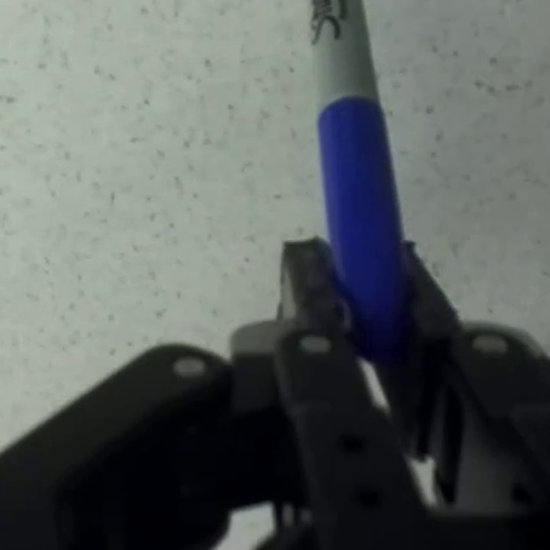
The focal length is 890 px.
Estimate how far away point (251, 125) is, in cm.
26.4
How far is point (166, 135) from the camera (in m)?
0.27
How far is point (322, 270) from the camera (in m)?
0.15
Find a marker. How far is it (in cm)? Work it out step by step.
Pixel: (354, 138)
Endpoints: (320, 109), (378, 101)
Apparent size = √((378 − 320)² + (109 − 101)²) = 59 px
True size ≈ 1.1 cm
Depth = focal length × true size ÷ apparent size = 890 × 1.1 ÷ 59 = 16.6 cm
